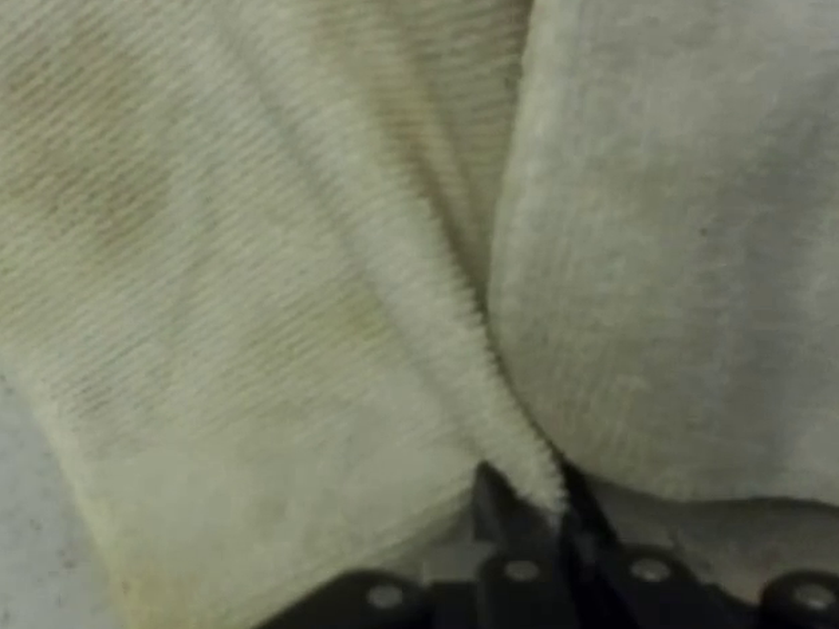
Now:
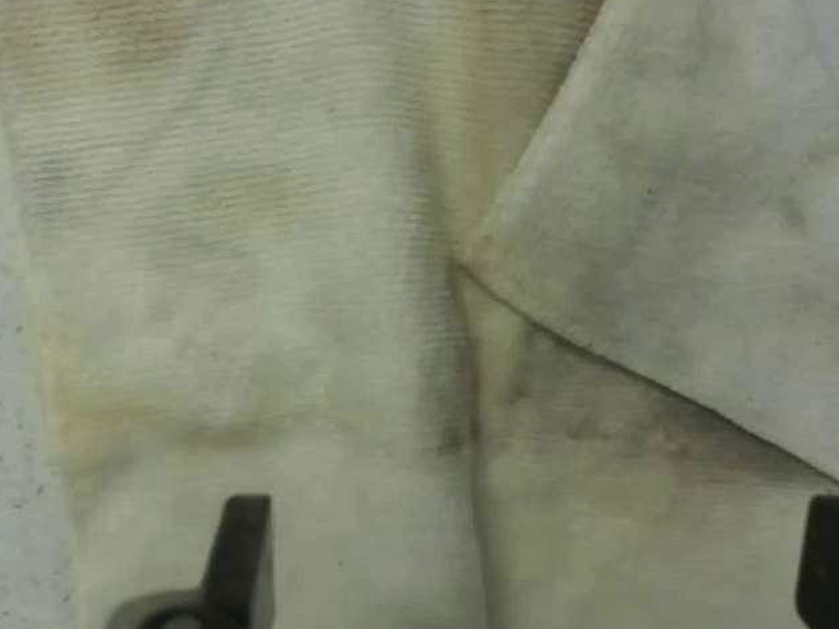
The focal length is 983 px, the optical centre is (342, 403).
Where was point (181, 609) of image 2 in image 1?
on the gripper
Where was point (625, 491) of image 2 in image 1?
out of view
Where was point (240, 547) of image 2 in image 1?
on the gripper
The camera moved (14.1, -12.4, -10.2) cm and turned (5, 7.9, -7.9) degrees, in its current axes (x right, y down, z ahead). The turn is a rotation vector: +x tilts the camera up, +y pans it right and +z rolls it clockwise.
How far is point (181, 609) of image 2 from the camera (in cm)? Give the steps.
Same point in image 1: it moves with the camera, so can't triangulate
Depth by eye: about 11.8 cm
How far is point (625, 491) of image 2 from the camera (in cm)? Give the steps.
Same point in image 1: out of view, so can't triangulate
Depth by eye: about 25.9 cm
